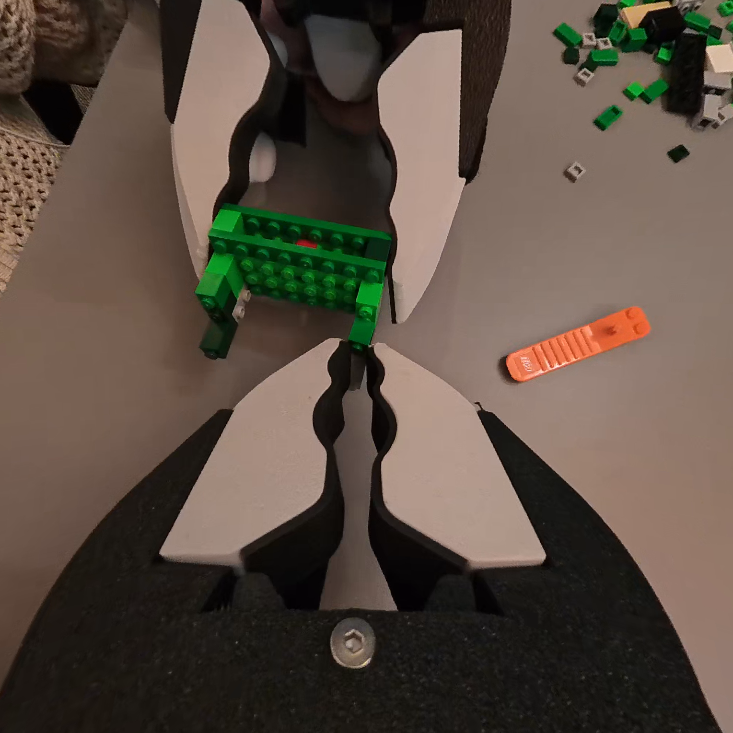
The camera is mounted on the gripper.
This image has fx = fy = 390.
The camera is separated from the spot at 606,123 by 9.0in.
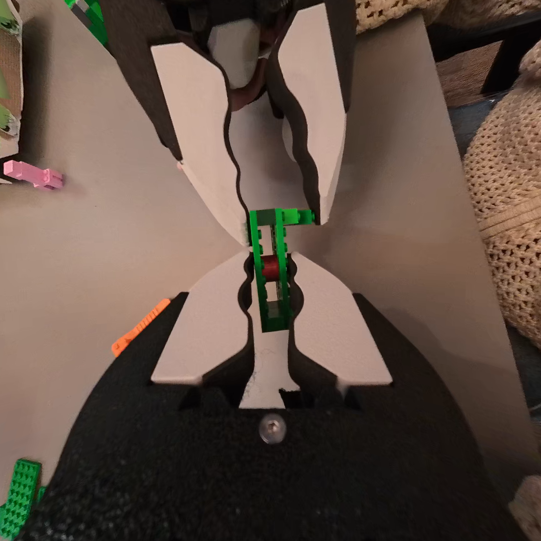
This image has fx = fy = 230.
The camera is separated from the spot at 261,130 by 8.1in.
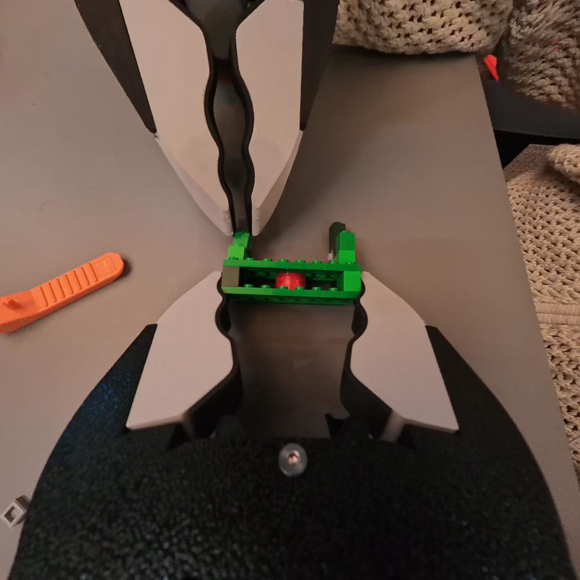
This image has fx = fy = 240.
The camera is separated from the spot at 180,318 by 3.6in.
